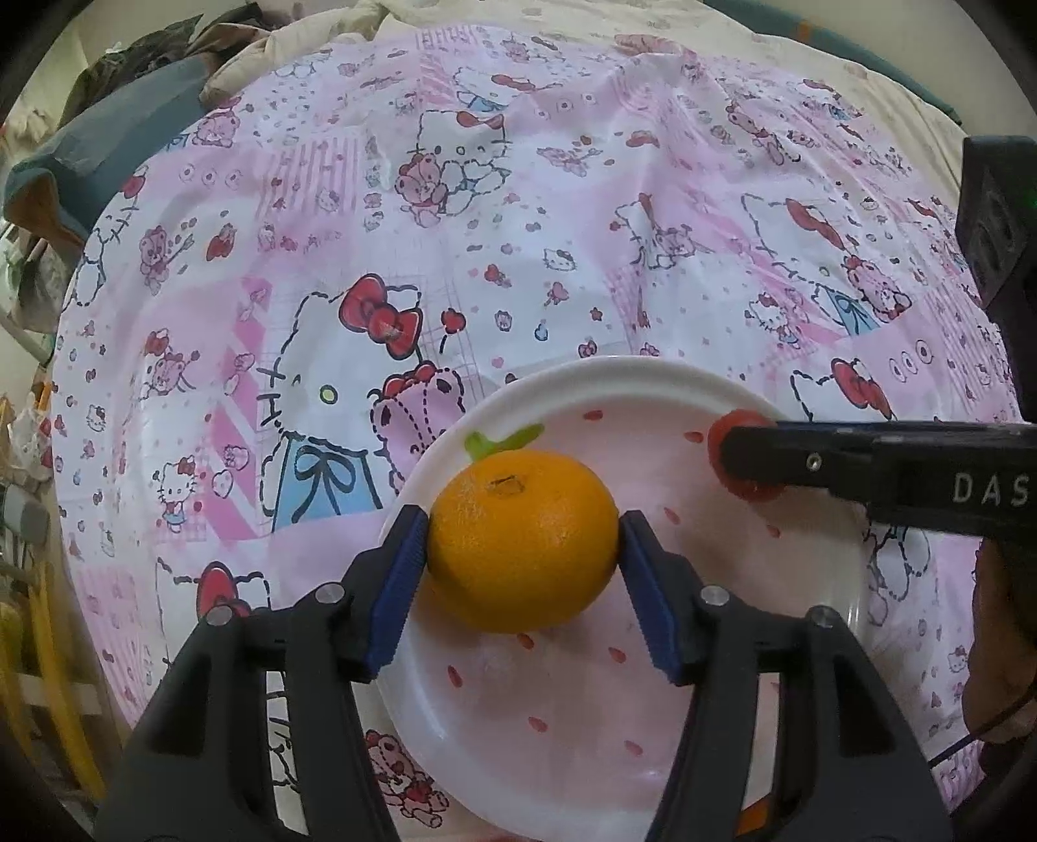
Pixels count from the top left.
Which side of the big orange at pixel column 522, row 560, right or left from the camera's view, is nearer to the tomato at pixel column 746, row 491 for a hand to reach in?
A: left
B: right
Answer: B
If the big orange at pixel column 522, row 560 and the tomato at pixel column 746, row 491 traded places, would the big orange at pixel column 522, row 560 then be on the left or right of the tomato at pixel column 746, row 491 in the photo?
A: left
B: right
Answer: B
